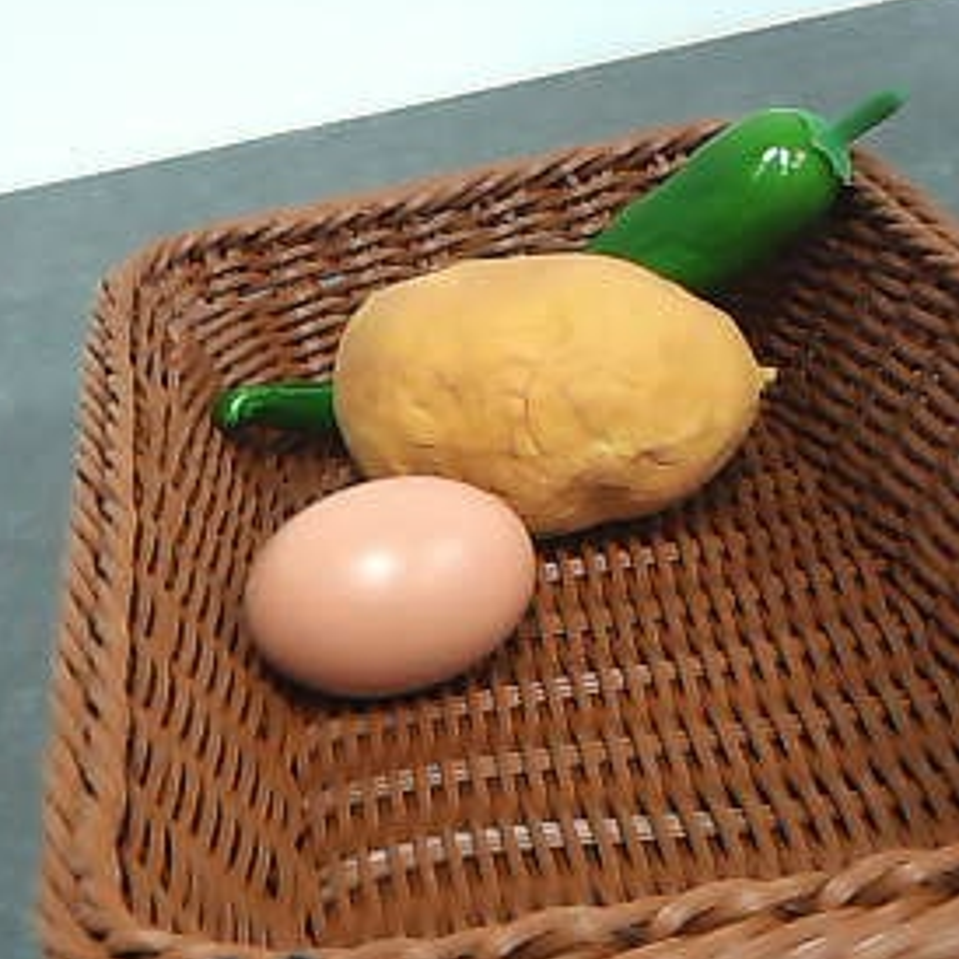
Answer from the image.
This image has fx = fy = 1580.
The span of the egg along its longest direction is 6 cm.
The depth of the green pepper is 38 cm.
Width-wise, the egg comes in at 4 cm.
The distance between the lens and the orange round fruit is 33 cm.
